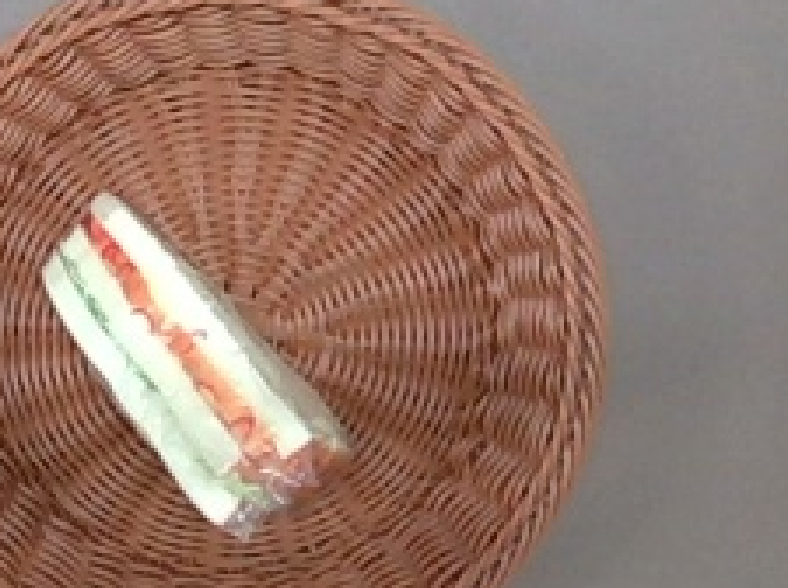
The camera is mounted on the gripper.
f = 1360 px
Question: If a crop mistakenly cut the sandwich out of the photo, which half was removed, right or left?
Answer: left

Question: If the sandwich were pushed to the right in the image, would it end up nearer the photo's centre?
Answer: yes

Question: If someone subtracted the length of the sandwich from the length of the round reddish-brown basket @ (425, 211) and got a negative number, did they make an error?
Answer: yes

